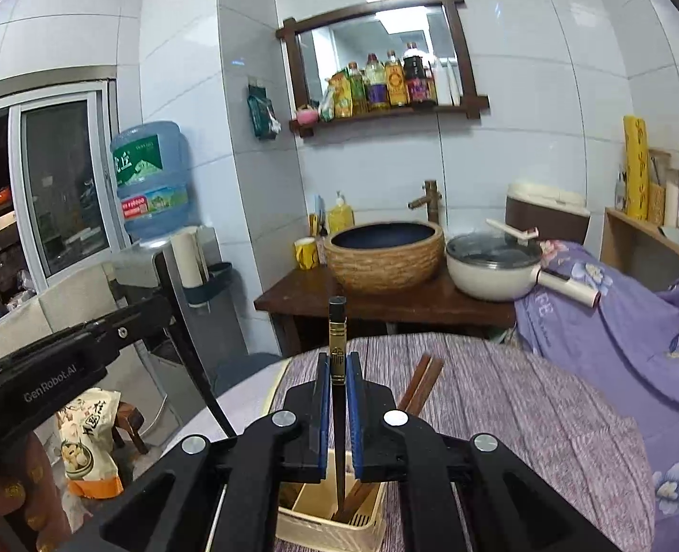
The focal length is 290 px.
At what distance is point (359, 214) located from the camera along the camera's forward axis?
1.191 m

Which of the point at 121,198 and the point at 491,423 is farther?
the point at 121,198

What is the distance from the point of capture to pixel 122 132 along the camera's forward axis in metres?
0.664

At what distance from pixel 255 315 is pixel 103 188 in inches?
31.88

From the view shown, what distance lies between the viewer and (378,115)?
36.48 inches

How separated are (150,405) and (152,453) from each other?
0.645 m

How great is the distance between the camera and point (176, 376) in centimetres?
96.2

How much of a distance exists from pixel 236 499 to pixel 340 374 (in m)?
0.071

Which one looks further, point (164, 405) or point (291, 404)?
point (164, 405)

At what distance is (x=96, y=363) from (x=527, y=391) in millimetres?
554

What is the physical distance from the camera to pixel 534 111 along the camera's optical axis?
2.527ft

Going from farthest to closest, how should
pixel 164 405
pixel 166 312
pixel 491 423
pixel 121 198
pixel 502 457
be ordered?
1. pixel 164 405
2. pixel 121 198
3. pixel 491 423
4. pixel 166 312
5. pixel 502 457

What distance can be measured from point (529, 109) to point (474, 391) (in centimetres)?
98.9

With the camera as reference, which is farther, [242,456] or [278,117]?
[278,117]

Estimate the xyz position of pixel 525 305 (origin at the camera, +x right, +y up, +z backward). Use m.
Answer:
(0.484, -0.073, -0.652)

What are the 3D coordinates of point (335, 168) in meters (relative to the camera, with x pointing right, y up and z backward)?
(-0.014, 0.440, -1.149)

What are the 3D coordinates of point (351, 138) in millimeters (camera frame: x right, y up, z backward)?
(49, 546, -1074)

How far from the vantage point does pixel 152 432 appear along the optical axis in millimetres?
963

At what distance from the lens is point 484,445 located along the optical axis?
0.062m

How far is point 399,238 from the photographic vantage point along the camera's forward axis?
101.9cm

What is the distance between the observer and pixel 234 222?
93.3 centimetres

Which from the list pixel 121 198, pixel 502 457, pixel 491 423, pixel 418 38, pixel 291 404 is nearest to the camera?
pixel 502 457
